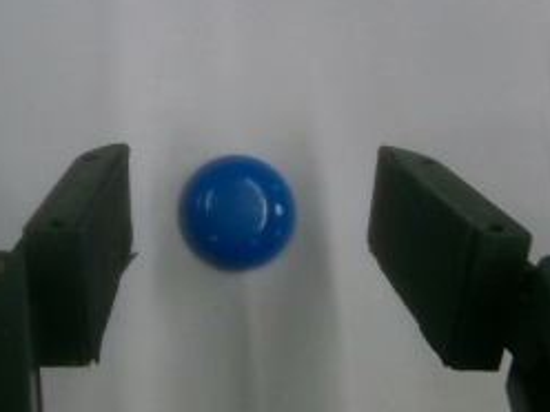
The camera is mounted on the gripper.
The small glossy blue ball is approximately 0.03 m in width.
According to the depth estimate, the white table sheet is 0.13 m from the camera.
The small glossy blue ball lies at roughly 0.12 m from the camera.
